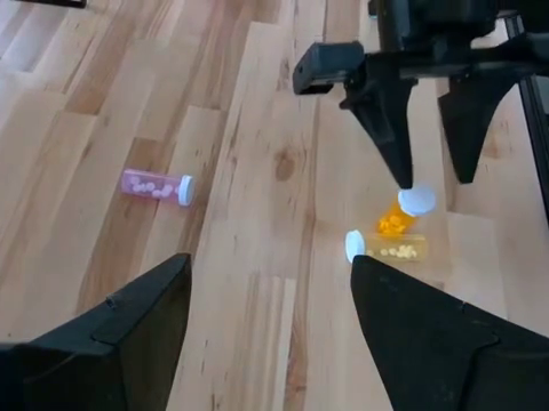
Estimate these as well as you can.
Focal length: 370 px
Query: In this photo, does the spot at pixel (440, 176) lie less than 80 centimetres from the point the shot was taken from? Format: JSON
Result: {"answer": true}
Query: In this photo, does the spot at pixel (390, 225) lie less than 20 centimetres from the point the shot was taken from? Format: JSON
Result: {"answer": false}
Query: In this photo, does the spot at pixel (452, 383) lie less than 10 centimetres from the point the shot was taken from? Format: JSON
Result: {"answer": true}
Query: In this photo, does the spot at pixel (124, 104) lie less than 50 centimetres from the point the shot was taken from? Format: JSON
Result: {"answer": true}
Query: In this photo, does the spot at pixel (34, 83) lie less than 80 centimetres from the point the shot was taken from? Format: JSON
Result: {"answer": true}
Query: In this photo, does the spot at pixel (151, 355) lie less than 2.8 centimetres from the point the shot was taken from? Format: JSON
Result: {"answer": false}
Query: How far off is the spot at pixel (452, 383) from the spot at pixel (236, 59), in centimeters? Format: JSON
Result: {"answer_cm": 41.3}
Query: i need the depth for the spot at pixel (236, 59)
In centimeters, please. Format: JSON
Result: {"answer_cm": 42.2}
